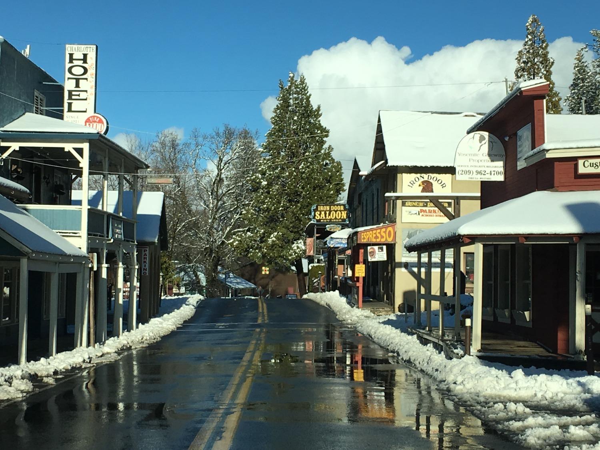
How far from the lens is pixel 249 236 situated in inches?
2379

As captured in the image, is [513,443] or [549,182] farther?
[549,182]

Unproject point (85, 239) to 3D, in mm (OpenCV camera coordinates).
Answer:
(-5946, 399, 20203)

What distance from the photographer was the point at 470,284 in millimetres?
35375

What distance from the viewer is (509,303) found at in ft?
65.9

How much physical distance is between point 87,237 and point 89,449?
12.5 m

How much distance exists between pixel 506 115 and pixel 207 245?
41989 millimetres

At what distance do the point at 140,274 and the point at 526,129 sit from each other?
18.1 meters

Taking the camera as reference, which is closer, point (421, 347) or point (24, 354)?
point (24, 354)

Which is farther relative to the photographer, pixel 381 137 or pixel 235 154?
pixel 235 154

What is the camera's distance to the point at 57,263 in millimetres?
17984

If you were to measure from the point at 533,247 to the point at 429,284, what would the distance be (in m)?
3.85

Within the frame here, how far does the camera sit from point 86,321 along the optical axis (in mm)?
20016

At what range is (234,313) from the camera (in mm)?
36812

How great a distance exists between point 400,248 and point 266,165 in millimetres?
28231

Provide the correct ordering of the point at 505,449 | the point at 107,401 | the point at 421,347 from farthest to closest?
the point at 421,347
the point at 107,401
the point at 505,449

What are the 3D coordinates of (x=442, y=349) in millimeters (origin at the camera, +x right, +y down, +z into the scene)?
(3519, 3079, 18047)

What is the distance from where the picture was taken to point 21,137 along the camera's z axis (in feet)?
66.0

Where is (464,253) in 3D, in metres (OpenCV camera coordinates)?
(7.77, 1.36, 34.41)

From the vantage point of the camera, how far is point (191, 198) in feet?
205

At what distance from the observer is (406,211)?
35.9 meters

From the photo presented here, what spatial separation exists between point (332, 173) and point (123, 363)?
46.9m

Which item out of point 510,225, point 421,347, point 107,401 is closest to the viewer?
point 107,401
